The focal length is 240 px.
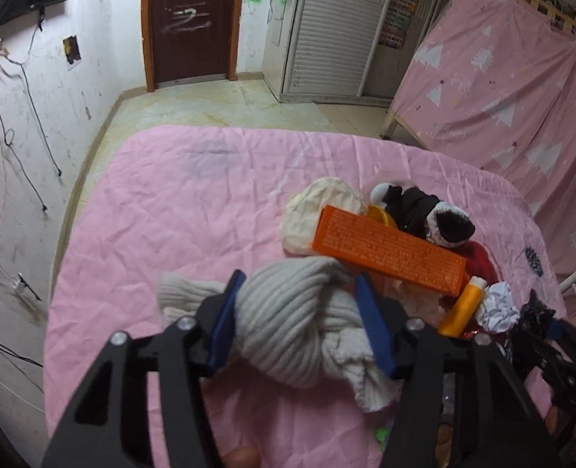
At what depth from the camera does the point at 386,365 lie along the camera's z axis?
0.068m

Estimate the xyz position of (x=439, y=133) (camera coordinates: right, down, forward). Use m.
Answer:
(0.928, -0.608, 1.182)

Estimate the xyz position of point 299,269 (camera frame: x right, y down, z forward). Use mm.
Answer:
(5, 15, 102)

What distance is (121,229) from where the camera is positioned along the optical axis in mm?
152

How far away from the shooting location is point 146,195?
172 mm

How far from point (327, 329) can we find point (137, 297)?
0.382 ft

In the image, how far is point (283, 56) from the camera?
4.805ft

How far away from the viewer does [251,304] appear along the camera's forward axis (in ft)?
0.301

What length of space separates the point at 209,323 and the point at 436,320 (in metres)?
0.142

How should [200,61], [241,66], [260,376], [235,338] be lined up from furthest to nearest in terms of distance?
1. [241,66]
2. [200,61]
3. [260,376]
4. [235,338]

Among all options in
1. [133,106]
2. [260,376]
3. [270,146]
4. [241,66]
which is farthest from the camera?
[241,66]

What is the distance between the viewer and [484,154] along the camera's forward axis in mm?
950

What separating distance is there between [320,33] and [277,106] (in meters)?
0.702

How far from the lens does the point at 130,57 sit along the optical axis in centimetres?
139.3

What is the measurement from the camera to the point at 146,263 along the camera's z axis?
14.2cm

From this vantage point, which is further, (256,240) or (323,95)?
(323,95)

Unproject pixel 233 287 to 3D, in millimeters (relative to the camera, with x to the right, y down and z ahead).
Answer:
(-24, 23, 102)

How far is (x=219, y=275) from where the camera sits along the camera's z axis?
14.7 centimetres

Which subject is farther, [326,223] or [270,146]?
[270,146]

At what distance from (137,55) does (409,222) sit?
2498 mm

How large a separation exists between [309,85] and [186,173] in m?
1.946

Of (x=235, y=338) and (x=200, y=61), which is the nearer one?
(x=235, y=338)

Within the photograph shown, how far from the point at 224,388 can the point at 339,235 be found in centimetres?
10.3
